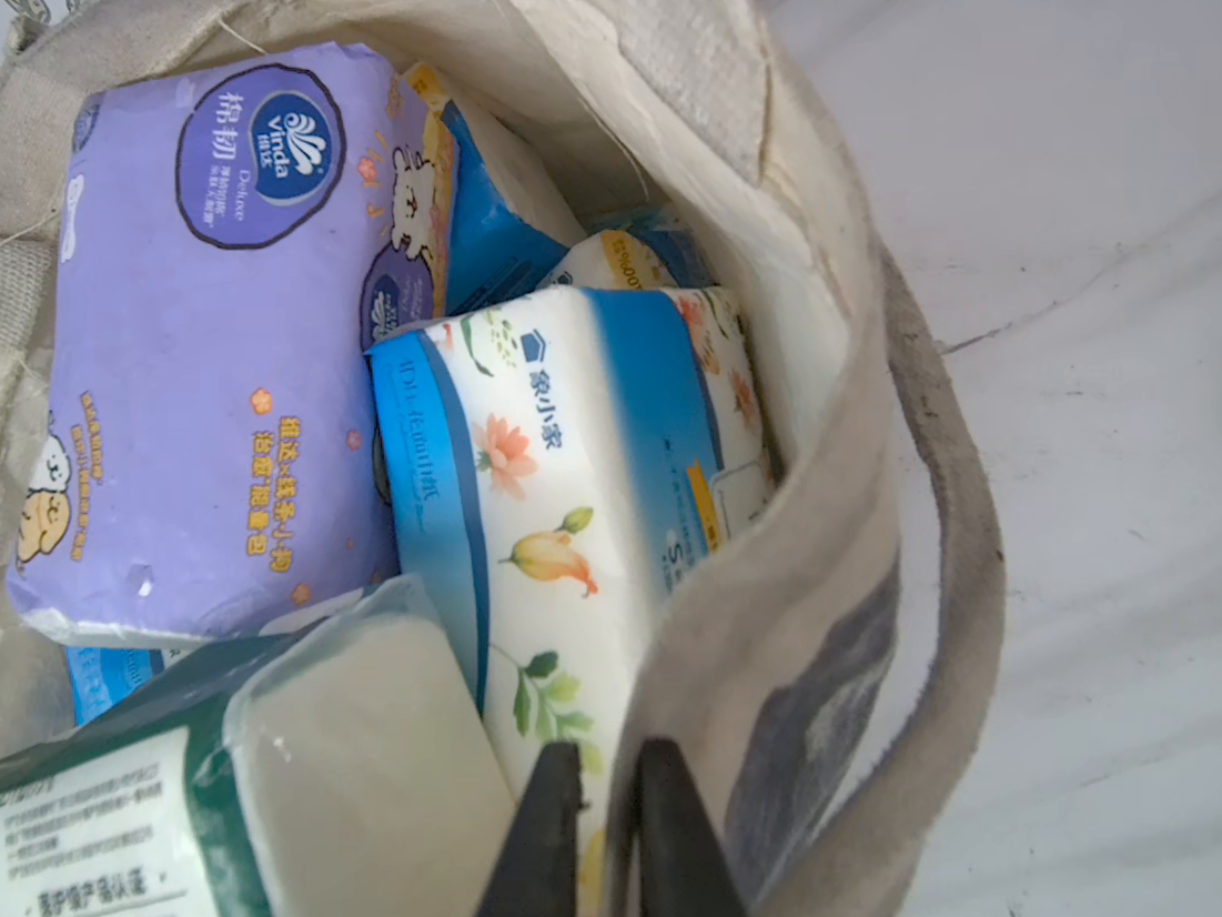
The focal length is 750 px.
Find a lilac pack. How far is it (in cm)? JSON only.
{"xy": [219, 371], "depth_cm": 16.7}
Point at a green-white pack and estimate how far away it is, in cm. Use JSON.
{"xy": [80, 890], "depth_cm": 12.1}
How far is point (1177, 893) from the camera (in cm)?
26.1
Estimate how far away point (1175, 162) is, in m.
0.33
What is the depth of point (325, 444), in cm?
16.3
